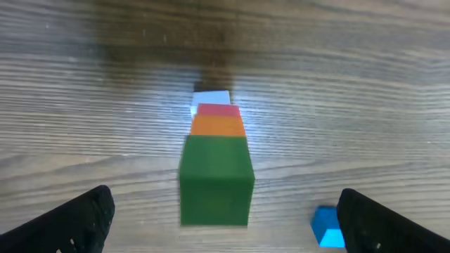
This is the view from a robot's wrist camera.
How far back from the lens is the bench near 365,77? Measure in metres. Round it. 0.17 metres.
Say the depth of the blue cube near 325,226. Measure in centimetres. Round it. 22 centimetres.
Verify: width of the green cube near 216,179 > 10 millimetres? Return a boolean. True
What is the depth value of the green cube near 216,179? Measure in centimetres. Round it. 8 centimetres.
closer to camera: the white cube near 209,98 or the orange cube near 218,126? The orange cube.
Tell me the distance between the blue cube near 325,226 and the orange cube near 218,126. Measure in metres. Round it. 0.17 metres.
